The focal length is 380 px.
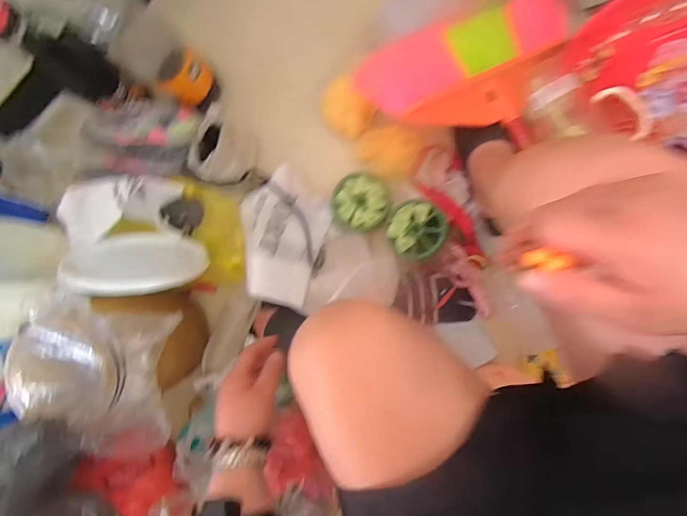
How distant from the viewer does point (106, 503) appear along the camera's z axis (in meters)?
0.517

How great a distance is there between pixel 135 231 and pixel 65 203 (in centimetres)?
13.8

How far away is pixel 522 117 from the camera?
596 mm

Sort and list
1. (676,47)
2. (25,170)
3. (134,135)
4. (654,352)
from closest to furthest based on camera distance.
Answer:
1. (654,352)
2. (676,47)
3. (134,135)
4. (25,170)

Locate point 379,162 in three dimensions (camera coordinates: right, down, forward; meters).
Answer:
(0.069, -0.183, 0.718)

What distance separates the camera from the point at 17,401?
0.513 m

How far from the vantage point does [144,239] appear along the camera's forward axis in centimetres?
68.9

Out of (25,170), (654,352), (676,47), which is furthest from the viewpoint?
(25,170)

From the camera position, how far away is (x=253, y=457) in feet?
1.235

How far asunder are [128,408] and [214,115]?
1.579ft

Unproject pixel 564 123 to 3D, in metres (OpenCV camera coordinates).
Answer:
(0.334, -0.204, 0.567)

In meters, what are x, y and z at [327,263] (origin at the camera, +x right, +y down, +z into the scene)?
(-0.031, 0.010, 0.709)

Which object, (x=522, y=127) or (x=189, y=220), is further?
(x=189, y=220)

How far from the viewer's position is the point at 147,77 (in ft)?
2.155

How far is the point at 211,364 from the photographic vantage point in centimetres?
71.4

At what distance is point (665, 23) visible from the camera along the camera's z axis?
0.493 m

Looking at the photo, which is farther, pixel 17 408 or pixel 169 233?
pixel 169 233

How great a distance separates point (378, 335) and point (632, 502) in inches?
10.02

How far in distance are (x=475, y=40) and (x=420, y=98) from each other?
0.119 metres

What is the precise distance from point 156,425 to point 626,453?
57.1 cm

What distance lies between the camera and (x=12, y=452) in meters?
0.401

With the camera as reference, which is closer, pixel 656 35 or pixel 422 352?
pixel 422 352

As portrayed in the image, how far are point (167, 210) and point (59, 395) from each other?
33.1cm
